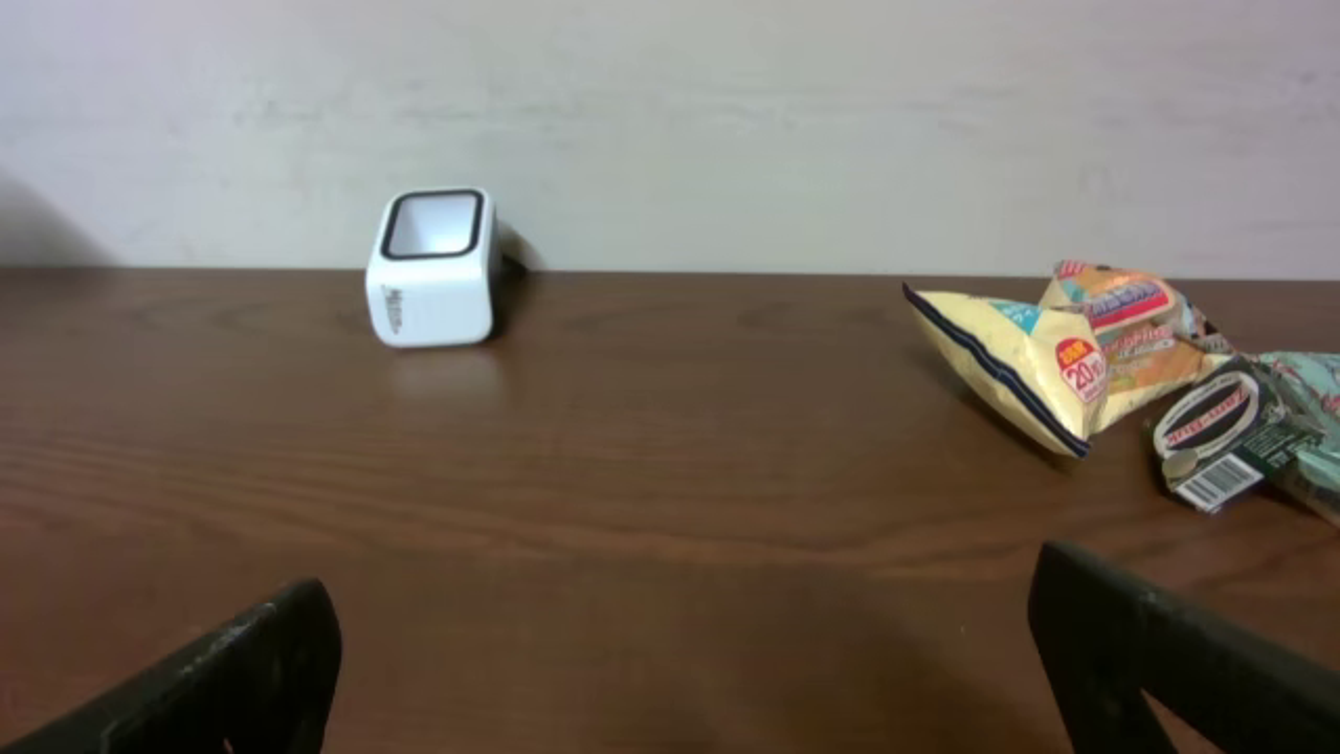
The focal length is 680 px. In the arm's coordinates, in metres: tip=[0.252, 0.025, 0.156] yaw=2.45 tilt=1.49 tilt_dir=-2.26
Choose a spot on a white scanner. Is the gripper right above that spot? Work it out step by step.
White scanner: pixel (432, 267)
Going straight down, the gripper lands: below the image
Gap right in the image ~ -0.169 m
Gap up in the image ~ 0.391 m
Image right, in the arm's axes = (cos(yaw), sin(yaw)) = (cos(2.45), sin(2.45)) = (-0.770, 0.638)
Image up, in the arm's axes = (-sin(yaw), cos(yaw)) = (-0.638, -0.770)
Move = gap right * image right + gap up * image up = -0.169 * (-0.770, 0.638) + 0.391 * (-0.638, -0.770) = (-0.119, -0.409) m
Target = tip + move = (0.252, 0.025) + (-0.119, -0.409) = (0.133, -0.384) m
Distance to move = sqrt((-0.119)**2 + (-0.409)**2) = 0.426 m
Lined up (within 0.02 m)? 0.426 >= 0.02, so no
